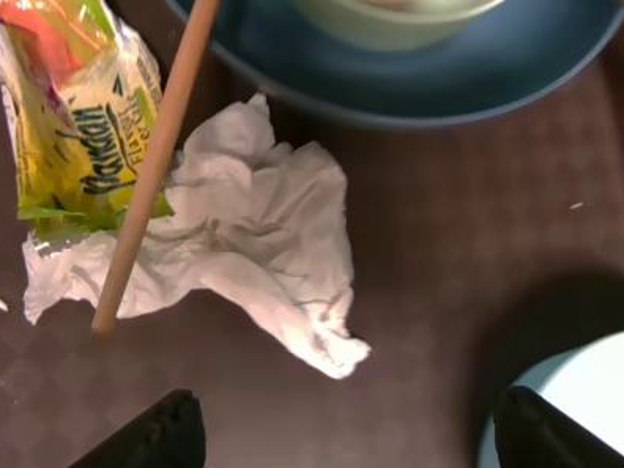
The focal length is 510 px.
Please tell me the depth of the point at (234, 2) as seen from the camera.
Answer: 20.8cm
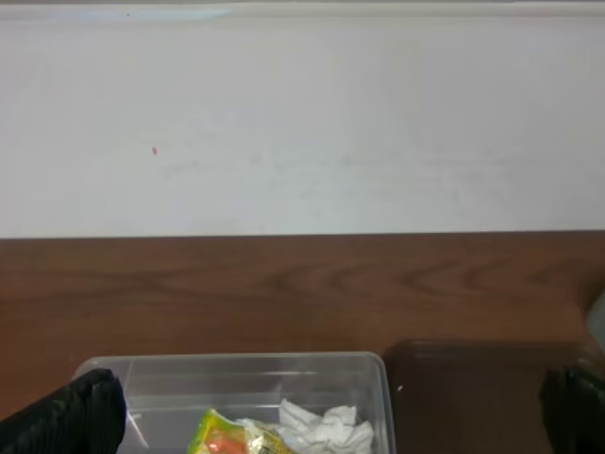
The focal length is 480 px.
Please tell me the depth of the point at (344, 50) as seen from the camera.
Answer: 58.9cm
